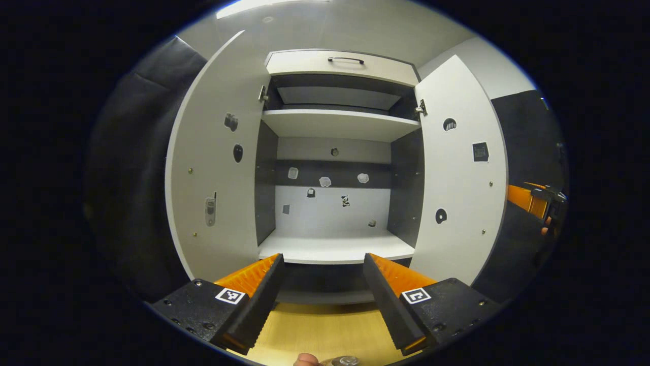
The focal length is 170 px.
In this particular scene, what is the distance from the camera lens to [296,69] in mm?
363

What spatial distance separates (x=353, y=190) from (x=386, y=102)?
0.448 meters

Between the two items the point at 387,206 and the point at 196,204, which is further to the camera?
the point at 387,206

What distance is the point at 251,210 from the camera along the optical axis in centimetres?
35.9

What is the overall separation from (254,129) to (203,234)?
294mm

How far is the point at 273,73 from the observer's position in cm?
36.7

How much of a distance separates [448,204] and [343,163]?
0.444m

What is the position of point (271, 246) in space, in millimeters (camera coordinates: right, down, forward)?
(-162, 212, 443)

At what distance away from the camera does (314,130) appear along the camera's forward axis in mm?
562

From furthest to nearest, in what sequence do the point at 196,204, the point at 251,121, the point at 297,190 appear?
the point at 297,190 > the point at 251,121 > the point at 196,204

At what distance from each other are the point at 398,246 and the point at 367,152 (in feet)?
1.431

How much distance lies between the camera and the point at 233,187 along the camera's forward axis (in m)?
0.280

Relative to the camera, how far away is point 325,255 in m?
0.411

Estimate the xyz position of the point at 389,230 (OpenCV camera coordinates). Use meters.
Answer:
(0.278, 0.218, 0.635)

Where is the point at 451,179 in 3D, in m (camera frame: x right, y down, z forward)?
(0.287, -0.015, 0.284)

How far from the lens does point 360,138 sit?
630 mm

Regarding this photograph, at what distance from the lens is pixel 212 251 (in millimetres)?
190

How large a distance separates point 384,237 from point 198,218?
1.932 ft

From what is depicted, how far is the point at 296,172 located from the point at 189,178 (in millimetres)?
506

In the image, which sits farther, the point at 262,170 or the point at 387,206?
the point at 387,206

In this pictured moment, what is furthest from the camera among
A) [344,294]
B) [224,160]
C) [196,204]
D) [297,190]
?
[297,190]

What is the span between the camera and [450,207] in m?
0.282

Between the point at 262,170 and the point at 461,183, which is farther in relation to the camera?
the point at 262,170
